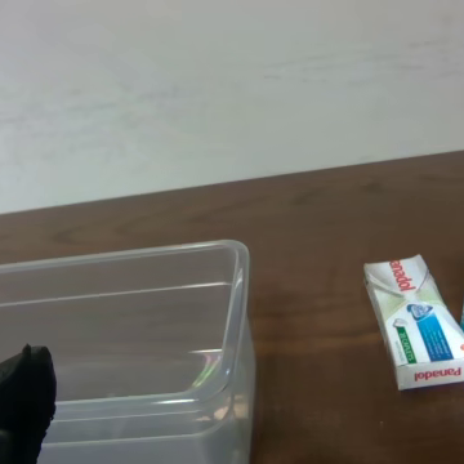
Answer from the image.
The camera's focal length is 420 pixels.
Projected onto the approach axis, the distance from the fingertips to the container at (133,313) comes to nineteen centimetres.
With respect to the gripper tips, the lateral displacement of the container at (133,313) is ten centimetres to the left.
